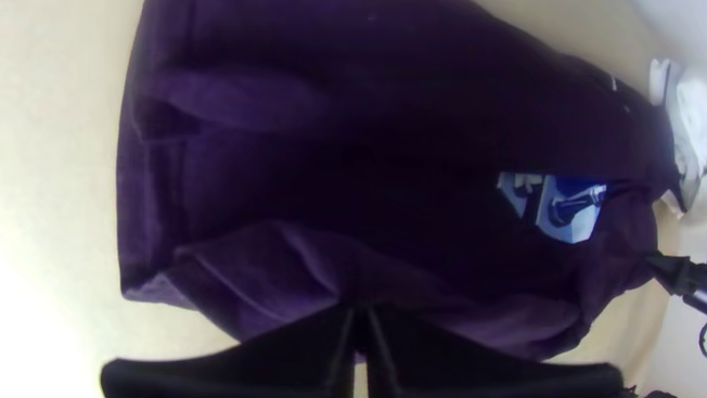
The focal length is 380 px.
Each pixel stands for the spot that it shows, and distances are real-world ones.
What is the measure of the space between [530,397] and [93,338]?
22.6 cm

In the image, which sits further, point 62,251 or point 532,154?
point 532,154

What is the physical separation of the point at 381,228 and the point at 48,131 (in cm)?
20.6

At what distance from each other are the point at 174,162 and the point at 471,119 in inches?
7.23

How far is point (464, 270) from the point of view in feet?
0.826

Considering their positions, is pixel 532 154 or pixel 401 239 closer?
pixel 401 239

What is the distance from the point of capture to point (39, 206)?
0.153m

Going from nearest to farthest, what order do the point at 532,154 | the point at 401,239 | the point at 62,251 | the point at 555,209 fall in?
the point at 62,251
the point at 401,239
the point at 532,154
the point at 555,209

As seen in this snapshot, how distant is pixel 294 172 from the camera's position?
210mm

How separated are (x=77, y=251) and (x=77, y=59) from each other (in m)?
0.107

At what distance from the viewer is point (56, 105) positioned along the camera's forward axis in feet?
0.505

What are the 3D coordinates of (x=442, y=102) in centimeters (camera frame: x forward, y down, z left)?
(22.6, -6.1, -5.6)

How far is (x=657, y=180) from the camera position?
37.2 cm

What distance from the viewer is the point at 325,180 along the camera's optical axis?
21.4cm

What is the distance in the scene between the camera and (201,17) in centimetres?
17.4

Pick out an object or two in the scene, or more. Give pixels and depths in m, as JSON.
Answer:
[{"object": "t-shirt", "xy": [299, 151], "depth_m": 0.211}]

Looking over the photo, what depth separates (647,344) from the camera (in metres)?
0.552

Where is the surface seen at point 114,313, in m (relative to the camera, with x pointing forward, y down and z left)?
(0.175, 0.064, 0.137)
